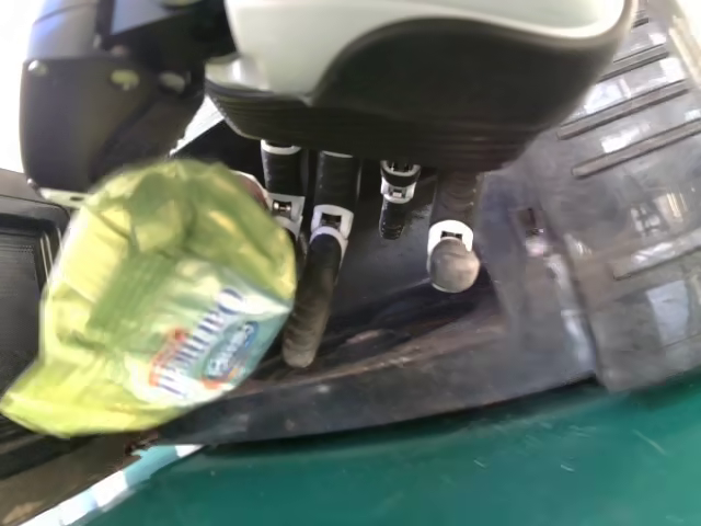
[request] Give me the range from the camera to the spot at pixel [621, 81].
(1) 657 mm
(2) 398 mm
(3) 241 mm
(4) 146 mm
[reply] (4)
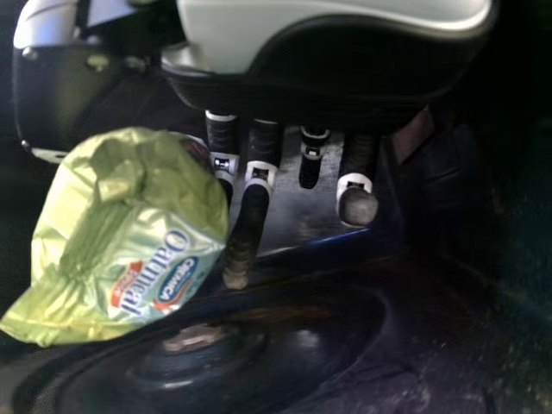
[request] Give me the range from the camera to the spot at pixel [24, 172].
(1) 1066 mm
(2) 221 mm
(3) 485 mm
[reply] (2)
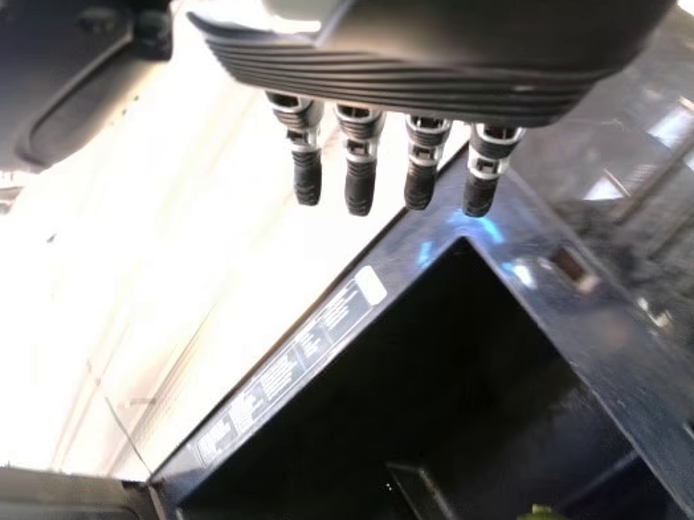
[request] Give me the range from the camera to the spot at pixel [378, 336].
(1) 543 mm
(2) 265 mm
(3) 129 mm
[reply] (2)
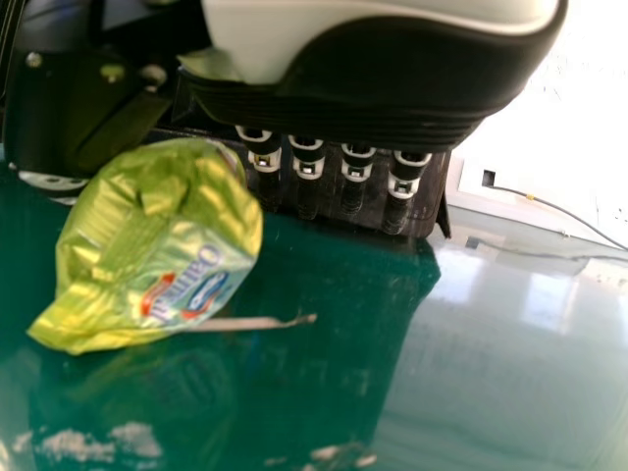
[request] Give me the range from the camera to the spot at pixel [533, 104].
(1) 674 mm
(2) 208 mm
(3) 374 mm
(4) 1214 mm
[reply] (1)
